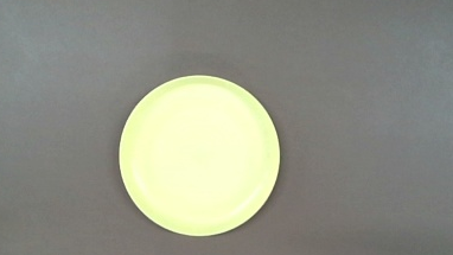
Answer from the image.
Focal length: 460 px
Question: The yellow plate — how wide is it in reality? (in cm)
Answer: Approximately 18.7 cm.

